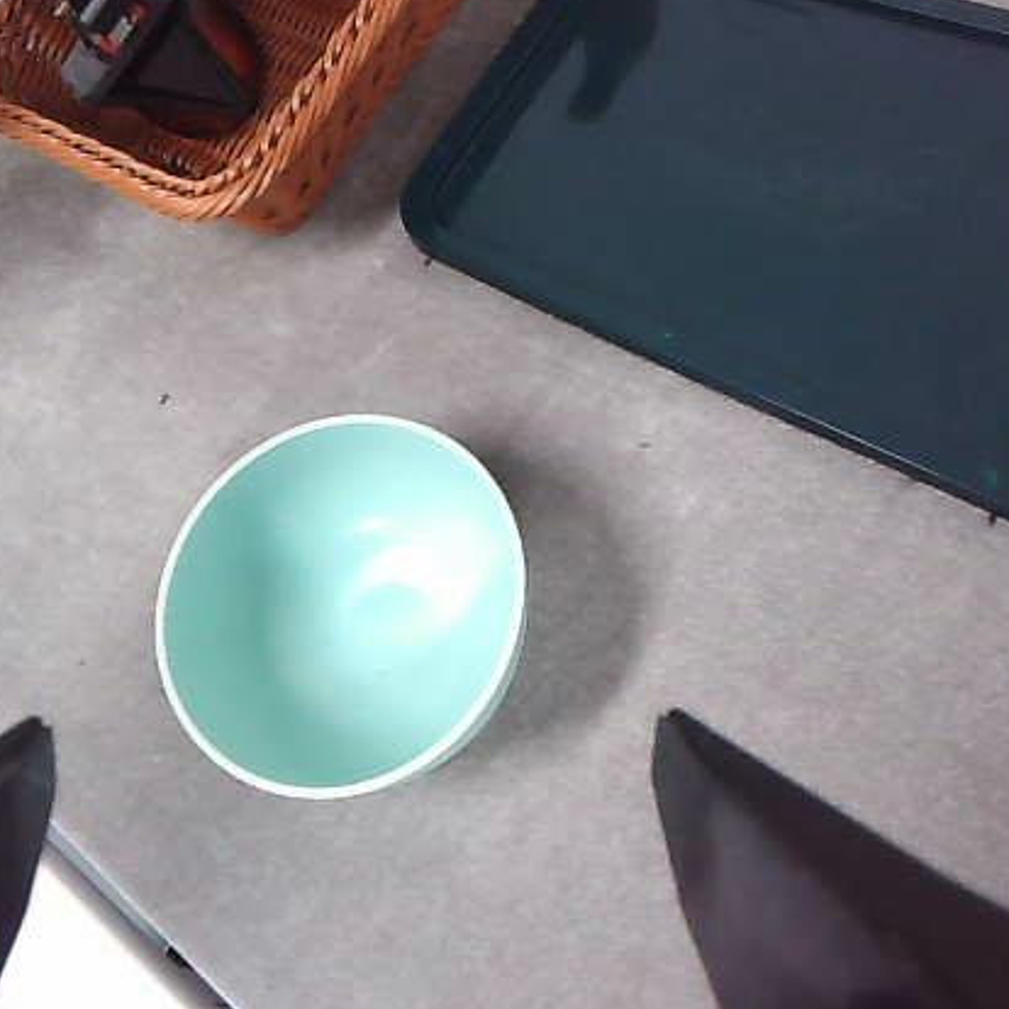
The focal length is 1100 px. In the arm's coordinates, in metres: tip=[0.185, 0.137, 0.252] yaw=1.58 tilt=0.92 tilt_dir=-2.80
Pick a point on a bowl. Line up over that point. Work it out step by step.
Bowl: pixel (339, 603)
Where the gripper would land: (675, 943)
Offset right in the image ≈ -0.099 m
Offset up in the image ≈ 0.112 m
Image right, in the arm's axes = (cos(yaw), sin(yaw)) = (cos(1.58), sin(1.58)) = (-0.009, 1.000)
Image up, in the arm's axes = (-sin(yaw), cos(yaw)) = (-1.000, -0.009)
Move = offset right × image right + offset up × image up = -0.099 × (-0.009, 1.000) + 0.112 × (-1.000, -0.009) = (-0.111, -0.100) m
New position = tip + move = (0.185, 0.137) + (-0.111, -0.100) = (0.074, 0.037) m
Distance to move = √((-0.111)² + (-0.100)²) = 0.149 m
Already lined up (within 0.02 m)? 0.149 ≥ 0.02, so no
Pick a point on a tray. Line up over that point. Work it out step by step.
Tray: pixel (822, 176)
Where the gripper would land: (675, 943)
Offset right in the image ≈ 0.083 m
Offset up in the image ≈ 0.239 m
Image right, in the arm's axes = (cos(yaw), sin(yaw)) = (cos(1.58), sin(1.58)) = (-0.009, 1.000)
Image up, in the arm's axes = (-sin(yaw), cos(yaw)) = (-1.000, -0.009)
Move = offset right × image right + offset up × image up = 0.083 × (-0.009, 1.000) + 0.239 × (-1.000, -0.009) = (-0.240, 0.081) m
New position = tip + move = (0.185, 0.137) + (-0.240, 0.081) = (-0.055, 0.218) m
Distance to move = √((-0.240)² + 0.081²) = 0.253 m
Already lined up (within 0.02 m)? 0.253 ≥ 0.02, so no
